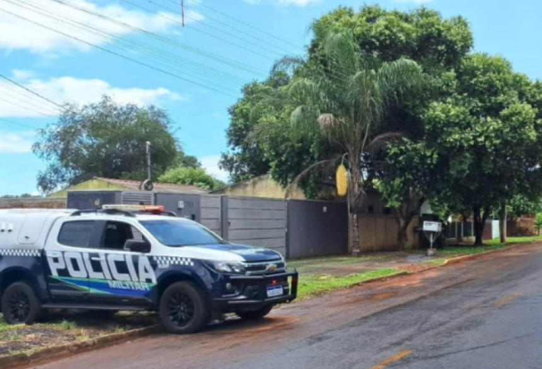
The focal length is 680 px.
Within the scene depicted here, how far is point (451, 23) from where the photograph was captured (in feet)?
96.8

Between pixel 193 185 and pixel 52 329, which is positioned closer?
pixel 52 329

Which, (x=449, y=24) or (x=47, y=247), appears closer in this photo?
(x=47, y=247)

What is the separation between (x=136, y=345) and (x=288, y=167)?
2031 cm

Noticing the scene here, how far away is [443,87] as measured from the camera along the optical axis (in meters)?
27.6

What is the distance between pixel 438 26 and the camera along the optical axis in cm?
2848

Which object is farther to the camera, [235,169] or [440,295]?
[235,169]

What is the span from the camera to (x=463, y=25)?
30.1 meters

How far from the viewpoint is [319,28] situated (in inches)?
1091

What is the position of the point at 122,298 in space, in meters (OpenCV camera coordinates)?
(-2.37, 1.81, 10.88)

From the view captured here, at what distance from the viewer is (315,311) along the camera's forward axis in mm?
12359

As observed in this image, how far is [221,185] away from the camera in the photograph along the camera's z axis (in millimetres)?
51219

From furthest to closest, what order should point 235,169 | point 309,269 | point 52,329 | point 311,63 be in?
point 235,169 > point 311,63 > point 309,269 > point 52,329

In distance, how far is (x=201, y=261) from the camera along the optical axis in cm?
1051

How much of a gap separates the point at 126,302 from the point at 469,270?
12.5 m

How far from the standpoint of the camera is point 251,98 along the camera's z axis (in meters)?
46.2

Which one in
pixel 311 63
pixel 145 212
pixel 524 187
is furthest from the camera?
pixel 524 187

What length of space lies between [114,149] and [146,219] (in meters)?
39.8

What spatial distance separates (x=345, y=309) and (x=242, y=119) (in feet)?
112

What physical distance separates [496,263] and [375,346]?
15.7 metres

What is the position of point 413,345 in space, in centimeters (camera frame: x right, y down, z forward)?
(181, 204, 866)

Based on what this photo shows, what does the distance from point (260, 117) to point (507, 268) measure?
50.2ft

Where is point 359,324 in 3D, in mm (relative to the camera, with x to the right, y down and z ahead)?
(1368, 2161, 10547)
